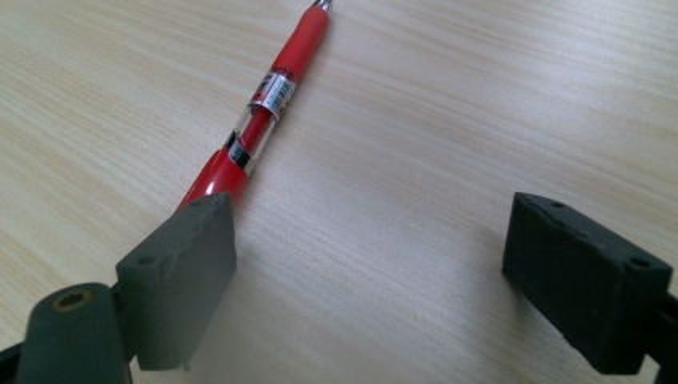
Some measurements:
| estimated depth of point <322, 244> (cm) | 10.6 |
| estimated depth of point <392, 344> (cm) | 9.3 |
| estimated depth of point <590, 188> (cm) | 11.5 |
| estimated depth of the red plastic pen located at <259, 120> (cm) | 11.8 |
